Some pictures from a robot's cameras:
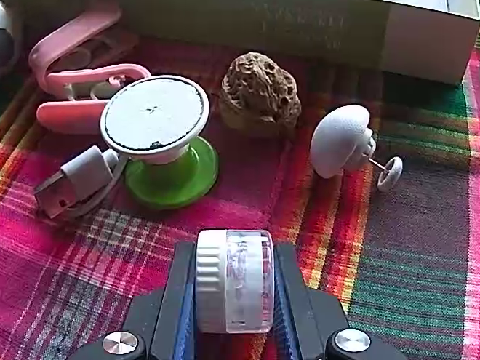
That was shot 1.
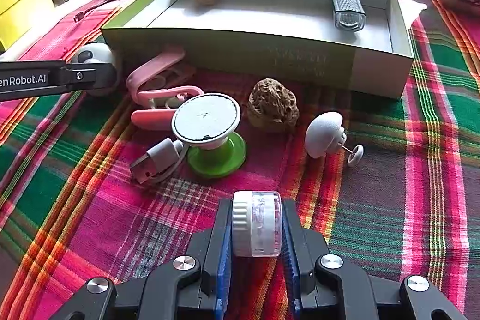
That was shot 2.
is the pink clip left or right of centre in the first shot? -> left
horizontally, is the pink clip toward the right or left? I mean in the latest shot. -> left
